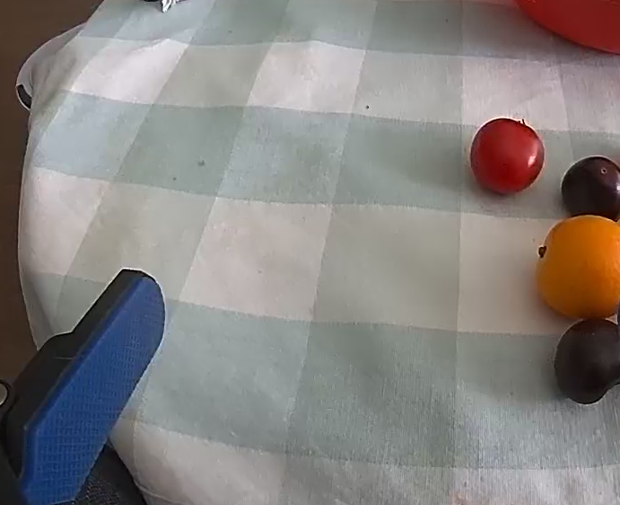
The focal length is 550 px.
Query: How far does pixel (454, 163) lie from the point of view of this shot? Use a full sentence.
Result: Along the camera's viewing axis, pixel (454, 163) is 24.0 cm out.
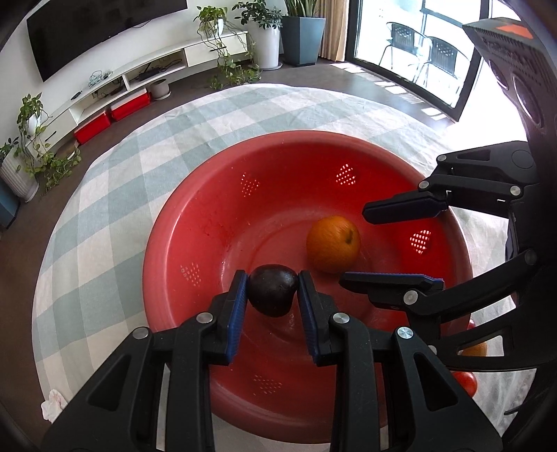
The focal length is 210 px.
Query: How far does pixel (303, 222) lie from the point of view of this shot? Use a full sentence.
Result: Along the camera's viewing axis, pixel (303, 222) is 17.4 cm out.
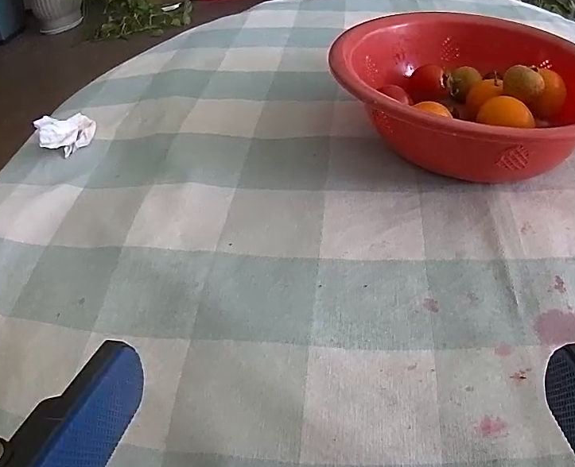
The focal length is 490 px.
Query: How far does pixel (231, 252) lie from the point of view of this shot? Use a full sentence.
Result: Along the camera's viewing axis, pixel (231, 252) is 25.4 cm out.
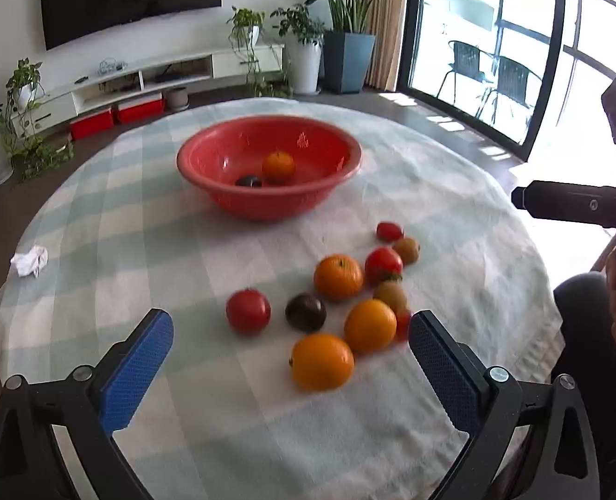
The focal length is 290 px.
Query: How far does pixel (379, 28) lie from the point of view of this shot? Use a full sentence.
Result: Along the camera's viewing axis, pixel (379, 28) is 192.5 cm out.
